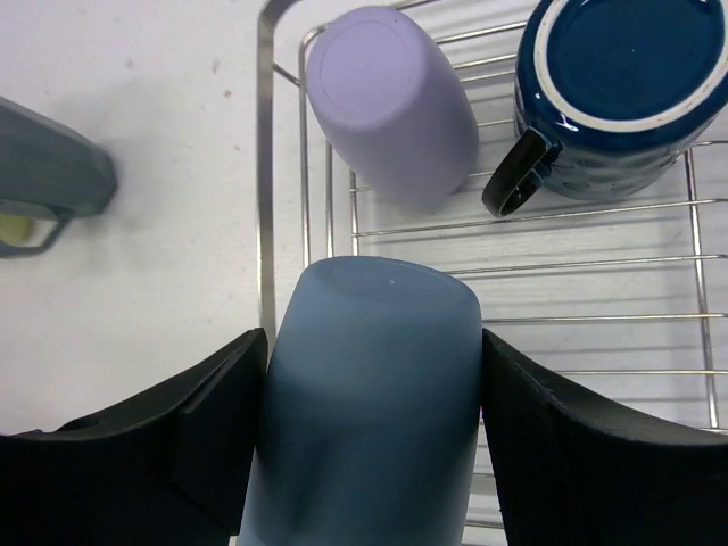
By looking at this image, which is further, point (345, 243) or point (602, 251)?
point (345, 243)

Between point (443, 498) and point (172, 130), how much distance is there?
1.198 ft

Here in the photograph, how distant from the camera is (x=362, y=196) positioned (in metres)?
0.319

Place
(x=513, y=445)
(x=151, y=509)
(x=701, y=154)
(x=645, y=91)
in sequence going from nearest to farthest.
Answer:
1. (x=151, y=509)
2. (x=513, y=445)
3. (x=645, y=91)
4. (x=701, y=154)

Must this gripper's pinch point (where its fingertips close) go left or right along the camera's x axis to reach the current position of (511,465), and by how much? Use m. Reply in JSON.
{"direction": "right", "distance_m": 0.036}

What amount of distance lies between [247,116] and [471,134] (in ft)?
0.635

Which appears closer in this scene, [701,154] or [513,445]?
[513,445]

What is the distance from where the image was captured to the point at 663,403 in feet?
0.845

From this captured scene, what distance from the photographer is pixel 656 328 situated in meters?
0.261

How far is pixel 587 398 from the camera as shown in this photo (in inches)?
3.53

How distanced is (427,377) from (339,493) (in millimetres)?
34

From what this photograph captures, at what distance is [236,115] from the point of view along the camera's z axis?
353 mm

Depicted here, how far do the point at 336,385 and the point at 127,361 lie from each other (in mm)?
331

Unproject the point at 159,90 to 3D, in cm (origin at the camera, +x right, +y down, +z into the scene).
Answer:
(-18.1, -16.1, 37.6)

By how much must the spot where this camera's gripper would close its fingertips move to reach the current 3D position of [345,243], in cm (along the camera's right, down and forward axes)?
(-1.8, -4.4, 17.1)

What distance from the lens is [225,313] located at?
0.345 metres

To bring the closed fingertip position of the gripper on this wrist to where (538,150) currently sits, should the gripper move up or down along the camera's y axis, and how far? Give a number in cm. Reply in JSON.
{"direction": "up", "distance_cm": 7.4}

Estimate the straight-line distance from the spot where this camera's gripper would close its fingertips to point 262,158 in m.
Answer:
0.117

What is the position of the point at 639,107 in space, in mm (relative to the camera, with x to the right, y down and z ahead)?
(102, -66, 168)

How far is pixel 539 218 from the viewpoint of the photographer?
11.11 inches

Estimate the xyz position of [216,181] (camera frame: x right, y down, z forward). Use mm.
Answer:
(-124, -78, 355)

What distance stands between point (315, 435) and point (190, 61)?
368 mm

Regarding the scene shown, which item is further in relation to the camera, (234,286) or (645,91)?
(234,286)

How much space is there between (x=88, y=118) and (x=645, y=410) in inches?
19.31

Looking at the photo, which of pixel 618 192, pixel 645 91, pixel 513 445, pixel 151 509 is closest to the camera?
pixel 151 509

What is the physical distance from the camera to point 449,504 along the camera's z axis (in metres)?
0.113

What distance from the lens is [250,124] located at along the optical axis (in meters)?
0.349
